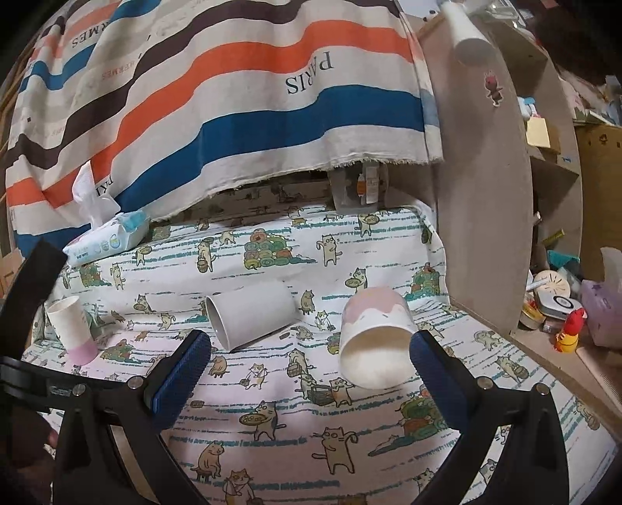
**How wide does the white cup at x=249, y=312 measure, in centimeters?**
Roughly 7.1 cm.

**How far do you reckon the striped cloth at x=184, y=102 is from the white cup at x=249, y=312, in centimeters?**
About 36.7 cm, straight-line.

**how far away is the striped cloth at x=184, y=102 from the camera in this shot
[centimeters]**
Its depth is about 30.1 cm.

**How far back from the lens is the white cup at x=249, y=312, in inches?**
Looks like 11.5 in.

